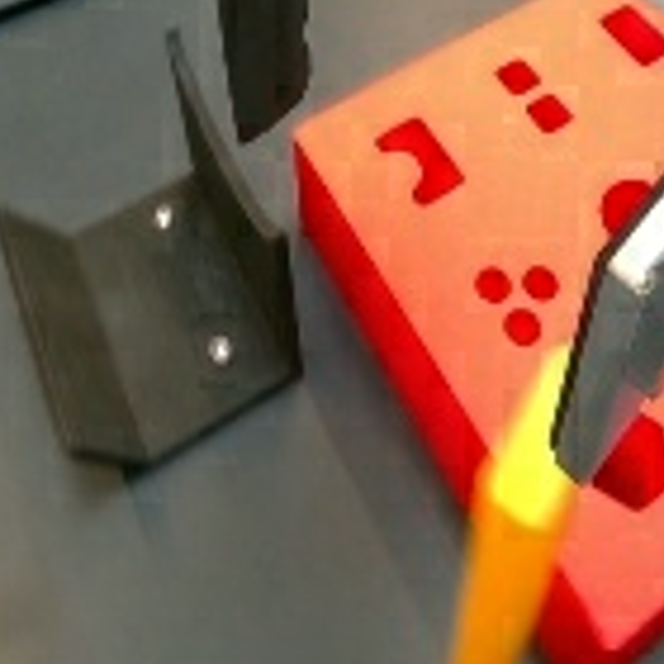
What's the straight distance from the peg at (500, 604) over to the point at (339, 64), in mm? 335
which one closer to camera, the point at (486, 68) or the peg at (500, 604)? peg at (500, 604)
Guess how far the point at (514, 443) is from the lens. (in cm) 16.0
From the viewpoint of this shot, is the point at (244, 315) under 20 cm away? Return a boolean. False
